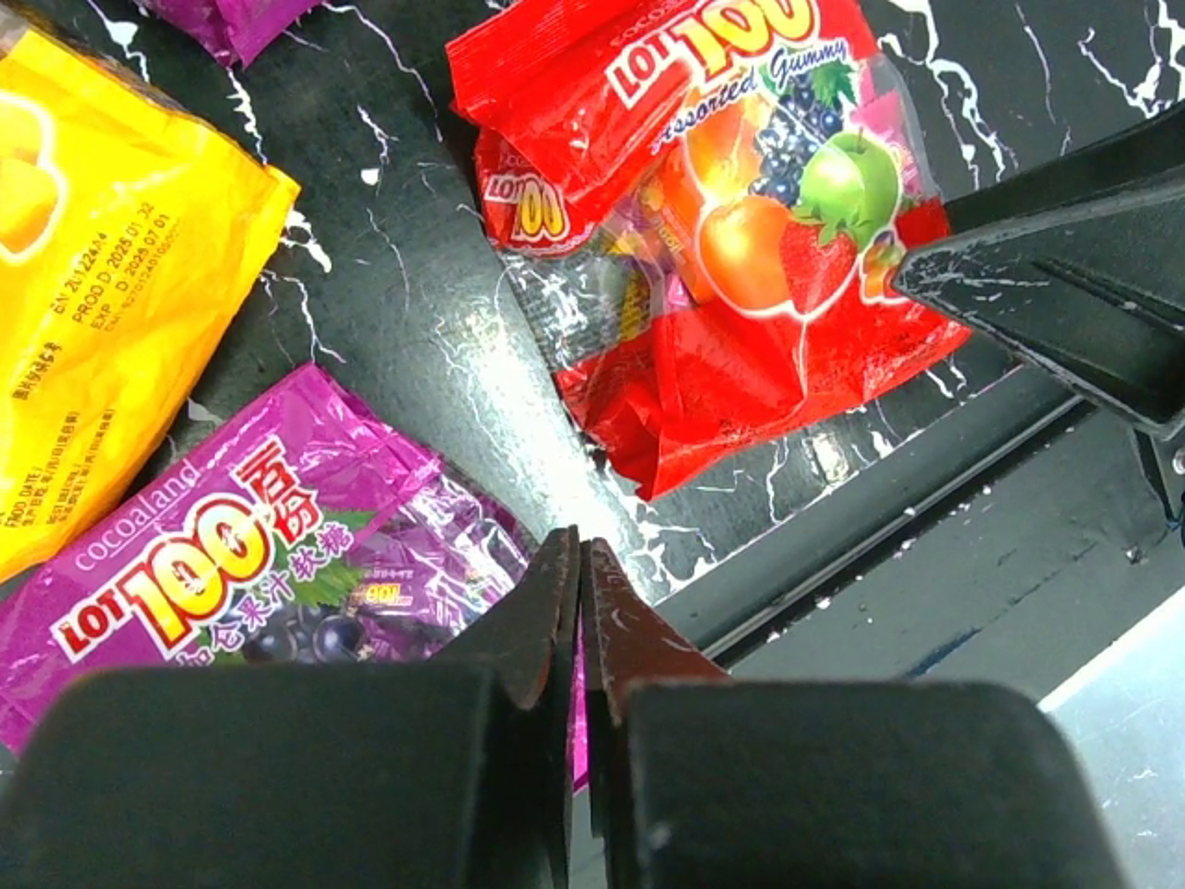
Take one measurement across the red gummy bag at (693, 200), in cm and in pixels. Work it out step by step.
True size ≈ 14.3 cm
Opposite edges: (517, 280), (907, 105)
Size in the image = sqrt((907 - 517)^2 + (280 - 105)^2) = 427 px
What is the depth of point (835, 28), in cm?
21.5
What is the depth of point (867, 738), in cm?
3.4
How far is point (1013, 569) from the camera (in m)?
0.350
